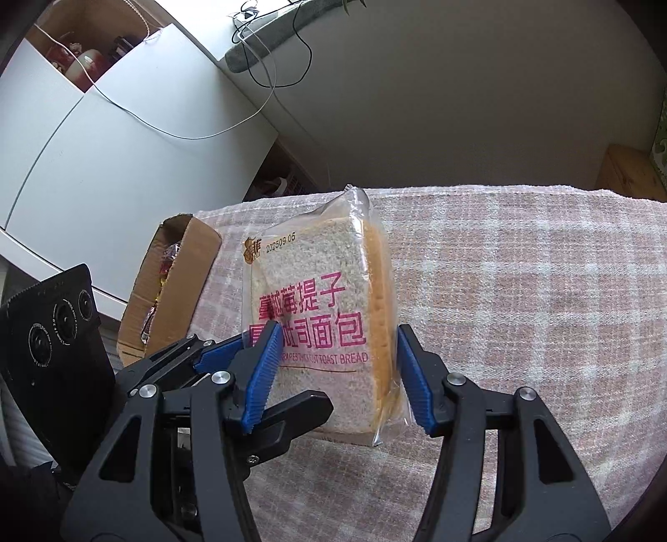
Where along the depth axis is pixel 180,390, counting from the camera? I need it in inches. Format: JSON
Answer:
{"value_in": 2.6}
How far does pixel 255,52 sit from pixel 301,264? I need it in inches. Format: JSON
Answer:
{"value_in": 24.5}
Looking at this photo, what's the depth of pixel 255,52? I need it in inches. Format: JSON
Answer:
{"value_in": 17.1}
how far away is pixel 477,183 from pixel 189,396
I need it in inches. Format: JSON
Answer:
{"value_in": 30.2}
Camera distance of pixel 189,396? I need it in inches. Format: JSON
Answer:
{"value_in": 2.5}
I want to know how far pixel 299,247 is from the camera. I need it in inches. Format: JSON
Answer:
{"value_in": 4.5}
